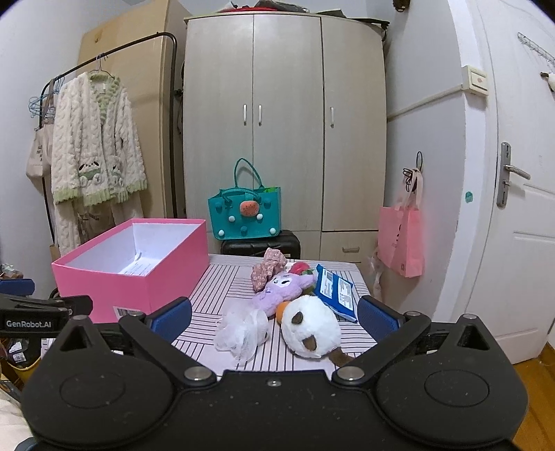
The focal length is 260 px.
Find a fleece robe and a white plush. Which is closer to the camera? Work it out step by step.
Fleece robe: pixel (94, 156), depth ~ 90.6 cm
White plush: pixel (310, 328), depth ~ 29.9 cm
Compare the depths: 29.9 < 90.6
Closer to the camera: white plush
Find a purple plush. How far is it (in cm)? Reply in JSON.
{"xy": [286, 290], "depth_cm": 41.0}
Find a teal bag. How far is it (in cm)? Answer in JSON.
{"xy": [245, 215], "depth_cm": 109.3}
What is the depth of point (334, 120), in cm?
116.8
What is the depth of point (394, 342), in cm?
6.8
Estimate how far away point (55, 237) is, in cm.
119.1
